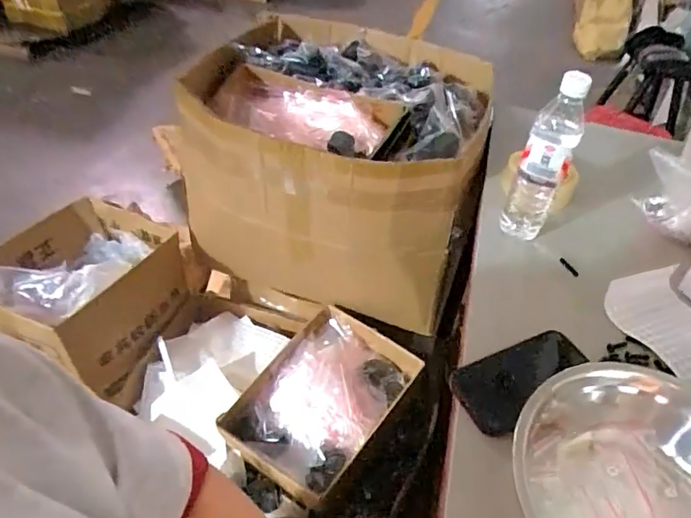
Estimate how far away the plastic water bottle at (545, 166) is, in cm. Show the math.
Edges: (581, 71), (513, 237)
Physical size ~ 23.8 cm
Apparent size = sqrt((581 - 513)**2 + (237 - 71)**2) = 179 px
Focal length ~ 510 px
Depth = focal length * physical size / apparent size = 510 * 23.8 / 179 = 67.8 cm
